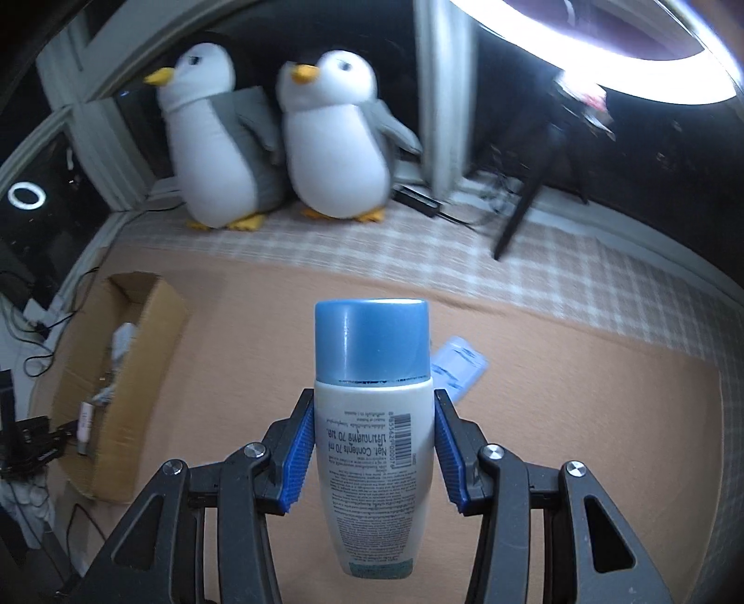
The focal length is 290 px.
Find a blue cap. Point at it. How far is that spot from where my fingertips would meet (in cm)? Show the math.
Where the fingertips would meet: at (375, 401), depth ≈ 12.9 cm
Blue cap: at (372, 342), depth ≈ 9.2 cm
Forward = object depth − fingertip depth = 9.2 − 12.9 = -3.7 cm
Right of the fingertips ≈ -0.2 cm
Down from the fingertips ≈ -3.0 cm
Straight-line distance = √(forward² + right² + down²) = √((-3.7)² + (-0.2)² + (-3.0)²) = 4.8 cm
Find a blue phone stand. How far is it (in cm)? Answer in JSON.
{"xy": [458, 372], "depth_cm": 22.8}
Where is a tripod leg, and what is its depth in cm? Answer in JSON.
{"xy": [519, 213], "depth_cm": 24.8}
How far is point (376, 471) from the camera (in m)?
0.088
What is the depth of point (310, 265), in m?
0.312
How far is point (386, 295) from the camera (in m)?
0.277
